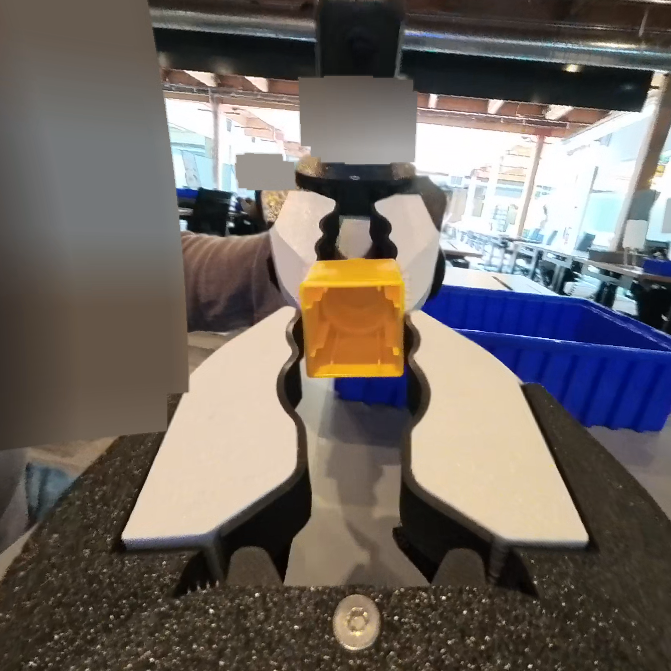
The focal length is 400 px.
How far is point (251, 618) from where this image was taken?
0.05 meters

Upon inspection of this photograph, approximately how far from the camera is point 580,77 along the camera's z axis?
175.89 inches

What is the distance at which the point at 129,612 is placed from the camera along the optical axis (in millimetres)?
54

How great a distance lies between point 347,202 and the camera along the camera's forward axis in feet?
0.76

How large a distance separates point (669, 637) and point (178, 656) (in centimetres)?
6.0

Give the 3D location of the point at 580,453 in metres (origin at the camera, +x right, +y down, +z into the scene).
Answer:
(0.046, 0.022, 0.072)

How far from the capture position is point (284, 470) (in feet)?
0.24

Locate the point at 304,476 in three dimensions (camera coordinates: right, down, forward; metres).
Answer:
(-0.005, 0.025, 0.072)

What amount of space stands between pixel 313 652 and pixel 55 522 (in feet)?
0.15

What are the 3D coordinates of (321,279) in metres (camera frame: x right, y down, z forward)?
(-0.003, -0.017, 0.123)

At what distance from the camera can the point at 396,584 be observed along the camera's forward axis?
0.780ft

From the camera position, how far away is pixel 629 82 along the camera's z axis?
14.460 feet

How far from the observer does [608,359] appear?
417 millimetres

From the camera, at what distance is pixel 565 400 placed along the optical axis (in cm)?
44.0
